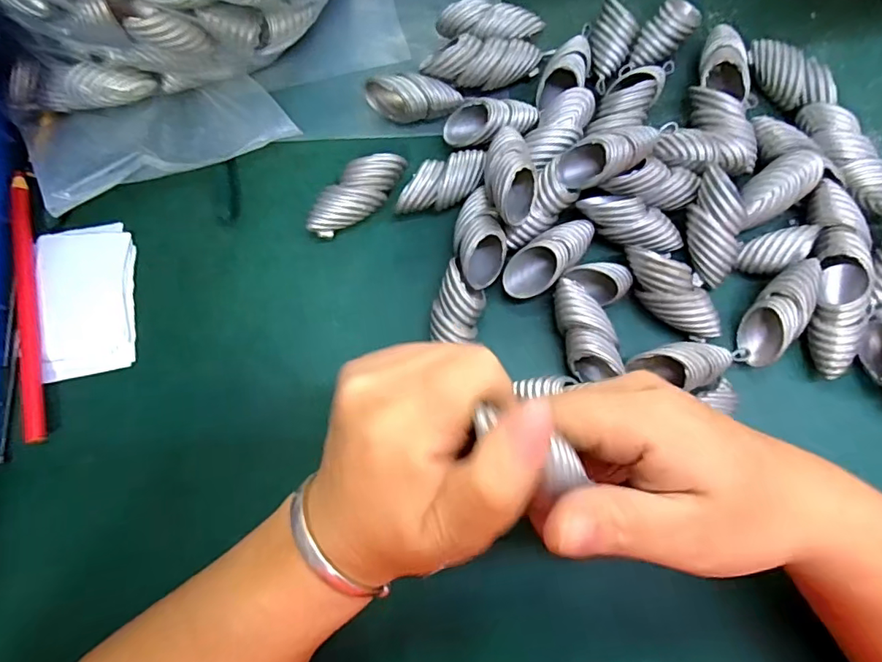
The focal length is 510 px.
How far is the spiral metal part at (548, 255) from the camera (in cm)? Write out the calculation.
Edges: (506, 293), (589, 221)
Physical size: about 6.2 cm
Size in the image = sqrt((589 - 506)^2 + (293 - 221)^2) = 110 px
Distance from the camera = focal length * physical size / size in the image = 510 * 6.2 / 110 = 28.7 cm
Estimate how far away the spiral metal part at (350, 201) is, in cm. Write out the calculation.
Edges: (394, 153), (316, 236)
Physical size: about 6.7 cm
Size in the image = sqrt((394 - 316)^2 + (236 - 153)^2) = 114 px
Distance from the camera = focal length * physical size / size in the image = 510 * 6.7 / 114 = 30.0 cm
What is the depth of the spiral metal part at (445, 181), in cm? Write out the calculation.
Edges: (398, 196), (483, 173)
Physical size: about 5.1 cm
Size in the image = sqrt((483 - 398)^2 + (196 - 173)^2) = 88 px
Distance from the camera = focal length * physical size / size in the image = 510 * 5.1 / 88 = 29.6 cm
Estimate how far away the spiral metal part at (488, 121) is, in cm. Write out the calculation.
Edges: (443, 128), (537, 109)
Physical size: about 5.7 cm
Size in the image = sqrt((537 - 443)^2 + (128 - 109)^2) = 96 px
Distance from the camera = focal length * physical size / size in the image = 510 * 5.7 / 96 = 30.3 cm
